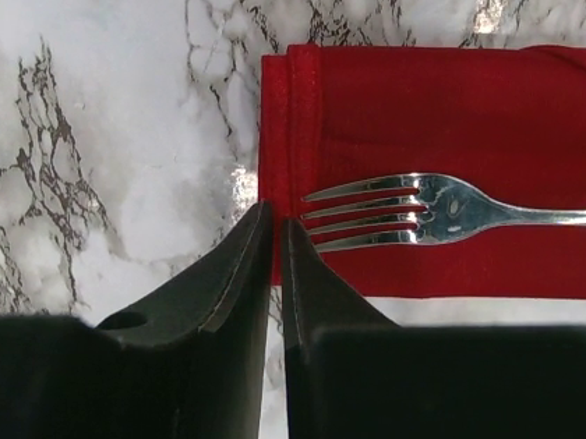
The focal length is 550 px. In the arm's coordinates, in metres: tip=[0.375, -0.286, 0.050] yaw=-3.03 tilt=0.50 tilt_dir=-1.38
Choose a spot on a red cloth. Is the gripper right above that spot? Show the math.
Red cloth: pixel (547, 126)
Spot straight below the gripper: (271, 215)
Offset right in the image: about 0.077 m
Offset up in the image: about 0.025 m
Image right, in the arm's axes = (cos(yaw), sin(yaw)) = (cos(-3.03), sin(-3.03)) = (-0.994, -0.111)
Image up, in the arm's axes = (-sin(yaw), cos(yaw)) = (0.111, -0.994)
Move = offset right * image right + offset up * image up = 0.077 * (-0.994, -0.111) + 0.025 * (0.111, -0.994) = (-0.074, -0.033) m
Target = tip + move = (0.375, -0.286) + (-0.074, -0.033) = (0.301, -0.319) m
Length of the move = sqrt((-0.074)^2 + (-0.033)^2) = 0.081 m
Lined up (within 0.02 m)? 0.081 >= 0.02, so no
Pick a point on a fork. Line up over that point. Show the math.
Fork: pixel (448, 209)
Spot straight below the gripper: (271, 215)
Offset right in the image: about 0.053 m
Offset up in the image: about -0.003 m
Image right, in the arm's axes = (cos(yaw), sin(yaw)) = (cos(-3.03), sin(-3.03)) = (-0.994, -0.111)
Image up, in the arm's axes = (-sin(yaw), cos(yaw)) = (0.111, -0.994)
Move = offset right * image right + offset up * image up = 0.053 * (-0.994, -0.111) + (-0.003) * (0.111, -0.994) = (-0.053, -0.003) m
Target = tip + move = (0.375, -0.286) + (-0.053, -0.003) = (0.322, -0.289) m
Length of the move = sqrt((-0.053)^2 + (-0.003)^2) = 0.053 m
Already lined up (within 0.02 m)? 0.053 >= 0.02, so no
